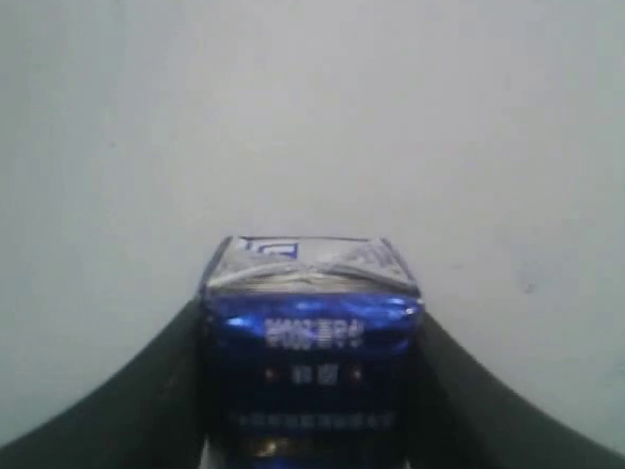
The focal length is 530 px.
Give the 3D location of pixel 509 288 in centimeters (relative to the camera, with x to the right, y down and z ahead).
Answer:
(6.9, 1.9, 18.8)

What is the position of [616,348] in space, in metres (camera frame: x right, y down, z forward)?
(0.110, 0.041, 0.197)

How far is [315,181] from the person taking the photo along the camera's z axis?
0.572ft

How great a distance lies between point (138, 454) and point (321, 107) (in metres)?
0.128

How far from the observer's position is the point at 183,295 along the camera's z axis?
0.176m

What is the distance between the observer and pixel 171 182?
0.556ft

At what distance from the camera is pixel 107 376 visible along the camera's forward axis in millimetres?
177

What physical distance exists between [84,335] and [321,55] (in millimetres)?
120

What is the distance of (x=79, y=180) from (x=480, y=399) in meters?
0.137

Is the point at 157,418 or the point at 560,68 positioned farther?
the point at 560,68

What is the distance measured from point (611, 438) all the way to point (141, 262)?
18.1 cm

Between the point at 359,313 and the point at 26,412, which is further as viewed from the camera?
the point at 26,412

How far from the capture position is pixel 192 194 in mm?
171

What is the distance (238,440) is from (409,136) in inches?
4.47

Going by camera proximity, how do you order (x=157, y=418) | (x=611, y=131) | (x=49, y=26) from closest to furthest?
(x=157, y=418) < (x=49, y=26) < (x=611, y=131)

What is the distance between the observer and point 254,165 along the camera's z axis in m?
0.171

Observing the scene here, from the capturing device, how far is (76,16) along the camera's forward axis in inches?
6.22

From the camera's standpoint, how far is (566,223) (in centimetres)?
18.7

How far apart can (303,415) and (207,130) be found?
10.2 cm

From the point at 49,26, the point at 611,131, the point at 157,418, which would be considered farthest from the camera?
the point at 611,131

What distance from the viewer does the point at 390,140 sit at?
175 mm

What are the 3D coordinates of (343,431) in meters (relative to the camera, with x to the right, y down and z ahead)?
(0.005, 0.035, 0.096)

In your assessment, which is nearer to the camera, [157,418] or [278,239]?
[157,418]
